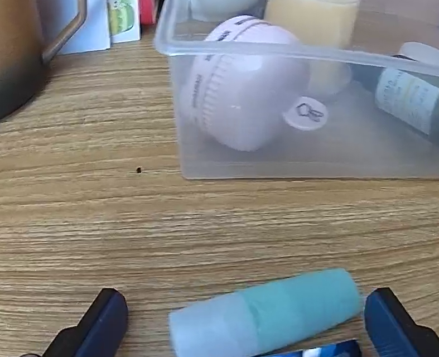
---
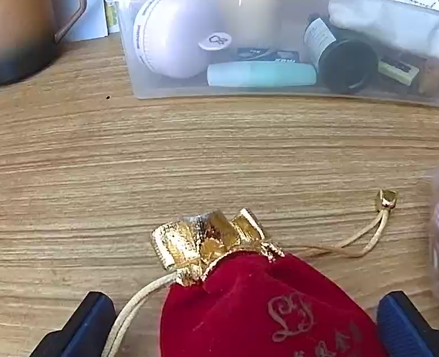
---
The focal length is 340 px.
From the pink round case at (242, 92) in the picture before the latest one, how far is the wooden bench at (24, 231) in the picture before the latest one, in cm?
From the pink round case at (242, 92) in the picture before the latest one to the wooden bench at (24, 231) in the picture before the latest one it is 11.5 cm.
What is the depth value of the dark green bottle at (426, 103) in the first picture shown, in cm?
The distance from the camera to the dark green bottle at (426, 103) in the first picture shown is 12.6 cm.
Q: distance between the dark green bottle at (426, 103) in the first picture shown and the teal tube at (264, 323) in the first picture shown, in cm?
Measured point to point, the dark green bottle at (426, 103) in the first picture shown and the teal tube at (264, 323) in the first picture shown are 11.2 cm apart.
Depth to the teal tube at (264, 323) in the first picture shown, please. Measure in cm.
The teal tube at (264, 323) in the first picture shown has a depth from the camera of 10.8 cm.
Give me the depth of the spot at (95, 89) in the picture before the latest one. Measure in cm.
The estimated depth of the spot at (95, 89) in the picture before the latest one from the camera is 21.0 cm.
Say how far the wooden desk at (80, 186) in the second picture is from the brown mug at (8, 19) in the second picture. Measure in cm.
In the real scene, the wooden desk at (80, 186) in the second picture and the brown mug at (8, 19) in the second picture are separated by 17.8 cm, point to point.
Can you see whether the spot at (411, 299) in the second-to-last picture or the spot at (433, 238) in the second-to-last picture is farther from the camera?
Between the spot at (433, 238) in the second-to-last picture and the spot at (411, 299) in the second-to-last picture, the one that lies farther from the camera is the spot at (433, 238) in the second-to-last picture.
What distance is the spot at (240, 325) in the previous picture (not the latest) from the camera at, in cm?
The estimated depth of the spot at (240, 325) in the previous picture (not the latest) from the camera is 10.7 cm.
